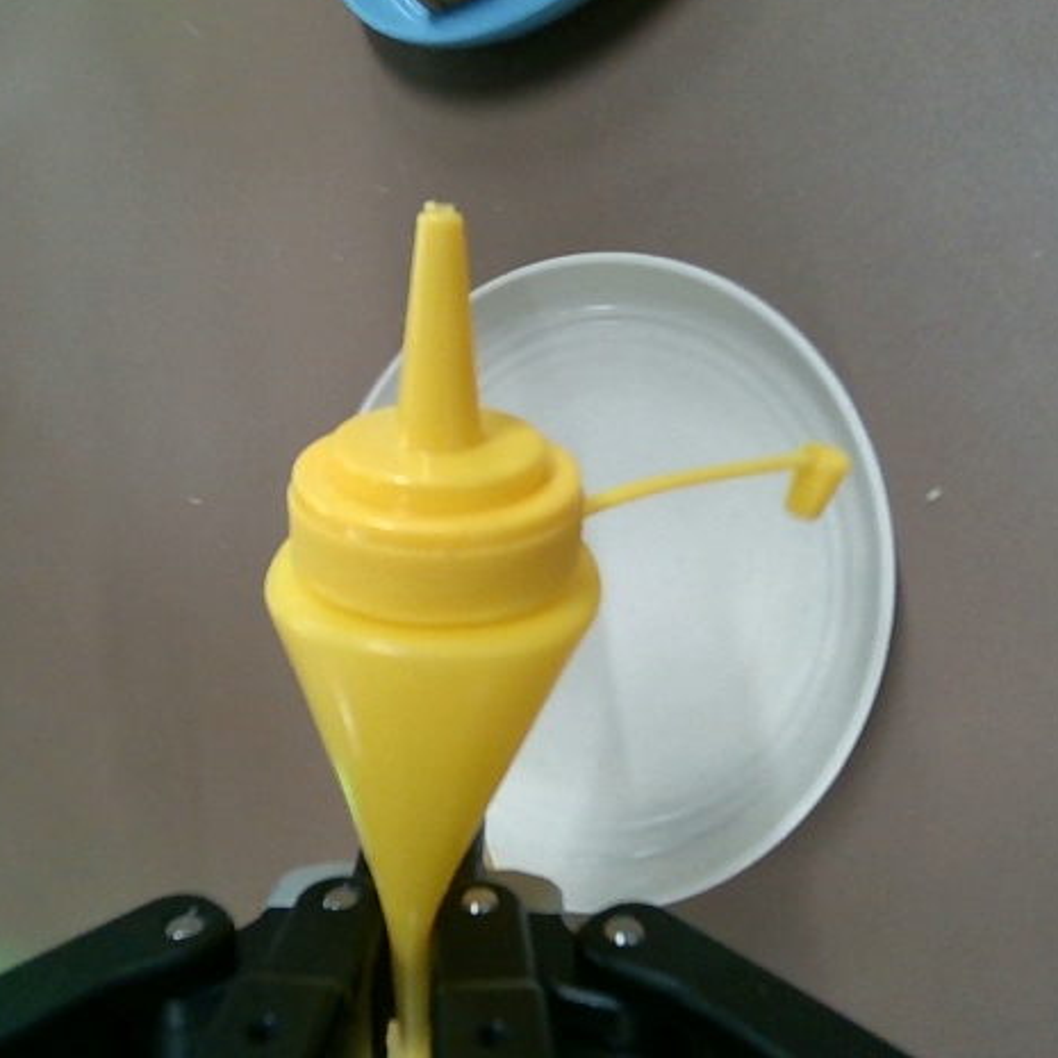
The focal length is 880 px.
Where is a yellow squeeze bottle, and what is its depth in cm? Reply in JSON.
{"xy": [431, 579], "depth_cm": 10.4}
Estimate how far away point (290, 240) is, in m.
0.42
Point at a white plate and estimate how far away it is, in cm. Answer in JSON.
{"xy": [704, 715], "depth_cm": 25.5}
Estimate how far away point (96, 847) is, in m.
0.42
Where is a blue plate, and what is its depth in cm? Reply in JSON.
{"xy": [481, 23], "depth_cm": 33.8}
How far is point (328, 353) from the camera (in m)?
0.39
